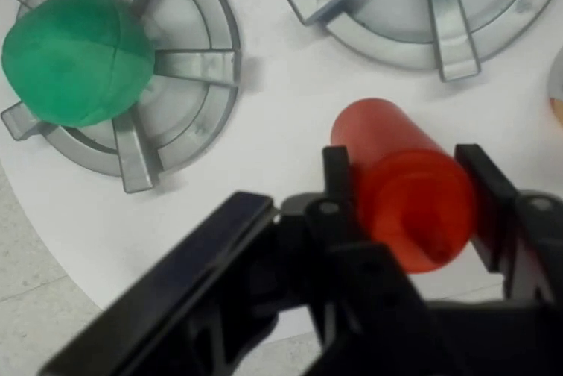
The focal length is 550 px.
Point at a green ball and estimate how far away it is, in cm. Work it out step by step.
Location: (77, 48)
Endpoints: (20, 97), (139, 21)
Span in the image = √((139 − 20)² + (97 − 21)²) = 141 px
Actual span ≈ 6.1 cm
Depth = focal length × actual span ÷ span in the image = 550 × 6.1 ÷ 141 = 23.8 cm
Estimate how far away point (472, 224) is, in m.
0.147
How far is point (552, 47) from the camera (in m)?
0.257
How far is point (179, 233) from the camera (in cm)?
31.4
